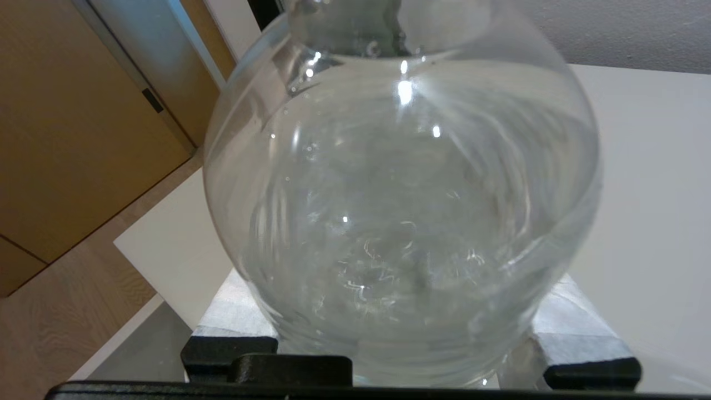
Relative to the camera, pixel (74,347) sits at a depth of 112.9 centimeters.
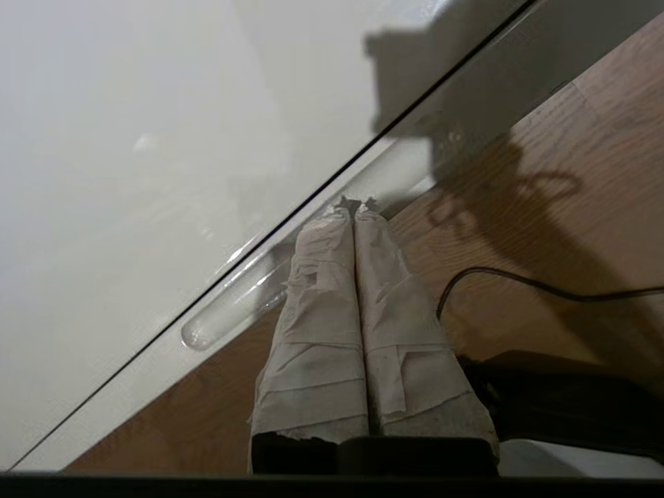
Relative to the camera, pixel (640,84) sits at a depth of 59.3 centimeters.
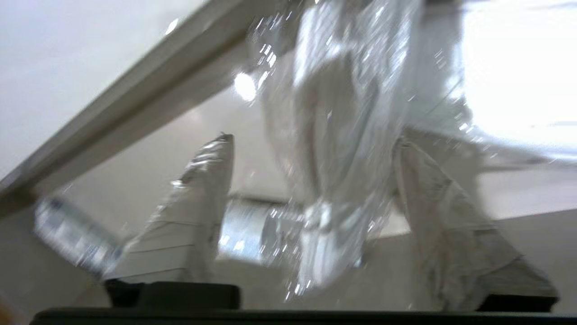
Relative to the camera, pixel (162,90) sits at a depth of 35.7 centimeters.
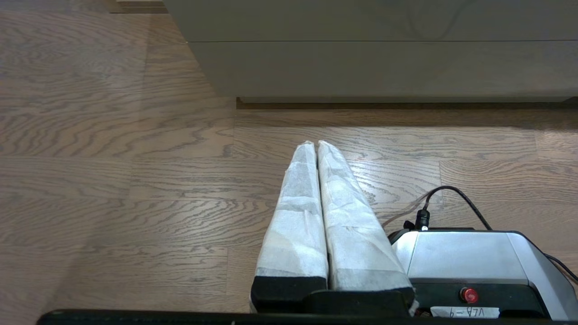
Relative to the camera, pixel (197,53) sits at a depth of 61.0 centimeters.
